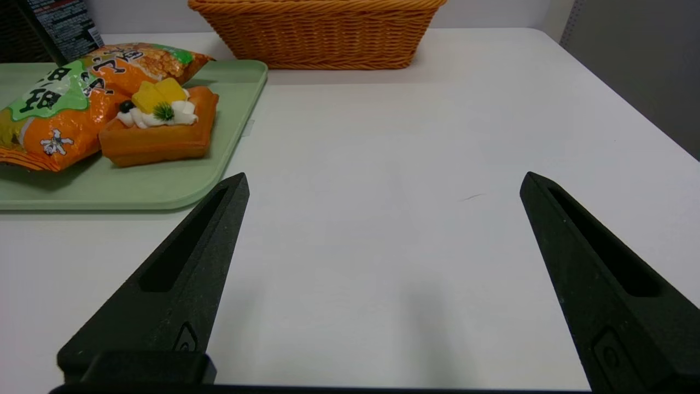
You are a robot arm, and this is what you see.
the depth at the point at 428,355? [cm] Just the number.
18.2
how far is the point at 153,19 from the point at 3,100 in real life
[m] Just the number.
0.258
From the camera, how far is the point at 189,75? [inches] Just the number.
14.9
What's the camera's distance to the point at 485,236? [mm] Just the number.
240
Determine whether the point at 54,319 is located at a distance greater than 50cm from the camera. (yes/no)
no
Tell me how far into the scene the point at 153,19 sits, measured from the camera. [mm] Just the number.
572
